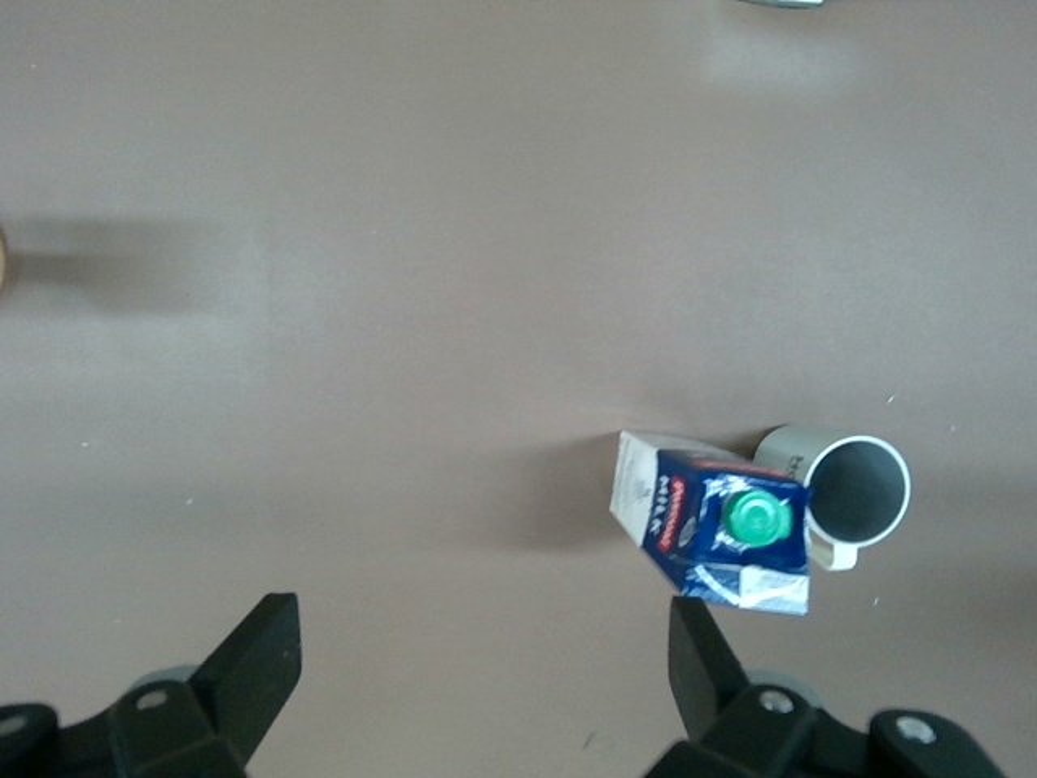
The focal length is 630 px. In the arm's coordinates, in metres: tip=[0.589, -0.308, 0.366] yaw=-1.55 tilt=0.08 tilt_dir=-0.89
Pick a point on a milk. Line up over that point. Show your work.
Milk: pixel (721, 525)
Going straight down, the gripper lands at: (484, 453)
Gap right in the image ≈ 0.134 m
Gap up in the image ≈ -0.021 m
Image right, in the arm's axes = (cos(yaw), sin(yaw)) = (cos(-1.55), sin(-1.55)) = (0.021, -1.000)
Image up, in the arm's axes = (-sin(yaw), cos(yaw)) = (1.000, 0.021)
Move = gap right × image right + gap up × image up = 0.134 × (0.021, -1.000) + (-0.021) × (1.000, 0.021) = (-0.018, -0.134) m
Target = tip + move = (0.589, -0.308) + (-0.018, -0.134) = (0.571, -0.442) m
Length of the move = √((-0.018)² + (-0.134)²) = 0.135 m
Lined up to begin with (within 0.02 m)? 0.135 ≥ 0.02, so no
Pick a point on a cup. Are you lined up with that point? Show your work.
Cup: pixel (859, 495)
Going straight down, the gripper lands at: (484, 453)
Gap right in the image ≈ 0.303 m
Gap up in the image ≈ -0.037 m
Image right, in the arm's axes = (cos(yaw), sin(yaw)) = (cos(-1.55), sin(-1.55)) = (0.021, -1.000)
Image up, in the arm's axes = (-sin(yaw), cos(yaw)) = (1.000, 0.021)
Move = gap right × image right + gap up × image up = 0.303 × (0.021, -1.000) + (-0.037) × (1.000, 0.021) = (-0.031, -0.304) m
Target = tip + move = (0.589, -0.308) + (-0.031, -0.304) = (0.558, -0.612) m
Length of the move = √((-0.031)² + (-0.304)²) = 0.306 m
Lined up (within 0.02 m)? 0.306 ≥ 0.02, so no
